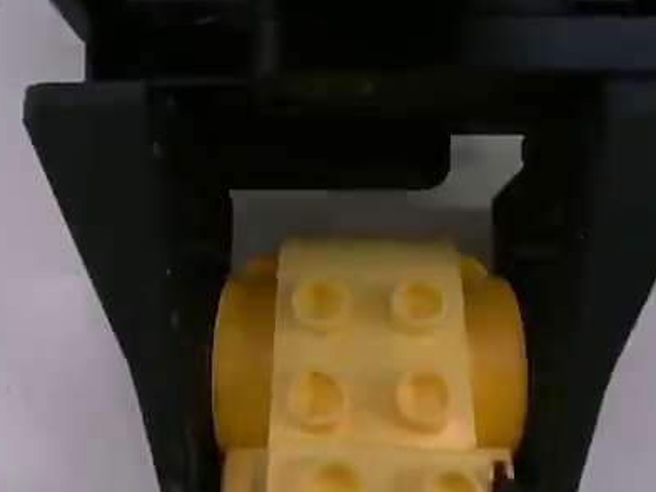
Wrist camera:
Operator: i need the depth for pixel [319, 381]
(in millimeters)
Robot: Around 97 millimeters.
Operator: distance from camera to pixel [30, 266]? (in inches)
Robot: Around 6.4 inches.
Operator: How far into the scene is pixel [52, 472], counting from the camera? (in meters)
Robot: Around 0.135 meters.
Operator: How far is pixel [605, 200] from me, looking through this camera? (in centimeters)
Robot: Around 9.7 centimeters.
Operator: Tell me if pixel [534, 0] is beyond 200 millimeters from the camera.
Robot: No.
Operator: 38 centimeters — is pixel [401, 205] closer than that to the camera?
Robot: Yes.
